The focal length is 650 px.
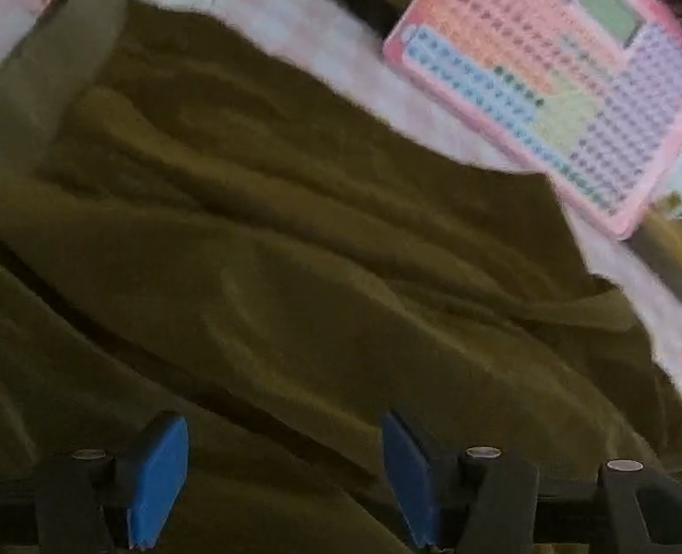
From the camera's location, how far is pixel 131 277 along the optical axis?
0.591 ft

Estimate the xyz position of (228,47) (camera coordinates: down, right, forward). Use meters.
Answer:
(-0.113, -0.054, 0.303)

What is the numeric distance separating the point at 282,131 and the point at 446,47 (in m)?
0.251

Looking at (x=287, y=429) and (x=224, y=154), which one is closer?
(x=287, y=429)

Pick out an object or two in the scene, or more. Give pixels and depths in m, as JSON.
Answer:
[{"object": "brown garment", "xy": [252, 278], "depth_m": 0.206}]

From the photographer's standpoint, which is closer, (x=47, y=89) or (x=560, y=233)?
(x=47, y=89)

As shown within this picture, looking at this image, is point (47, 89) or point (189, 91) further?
point (189, 91)

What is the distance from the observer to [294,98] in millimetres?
335

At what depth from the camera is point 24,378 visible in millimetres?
149

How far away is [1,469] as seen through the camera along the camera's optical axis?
12.9 cm

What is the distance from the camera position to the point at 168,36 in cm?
27.7

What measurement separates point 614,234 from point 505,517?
0.591 metres

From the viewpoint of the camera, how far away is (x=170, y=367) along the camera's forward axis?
177 millimetres

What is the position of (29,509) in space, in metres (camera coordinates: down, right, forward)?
(0.034, -0.044, 0.081)

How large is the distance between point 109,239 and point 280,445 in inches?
3.10

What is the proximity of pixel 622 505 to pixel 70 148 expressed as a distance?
0.207 m

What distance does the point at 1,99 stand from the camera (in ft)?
0.665

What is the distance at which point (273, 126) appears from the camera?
12.52 inches
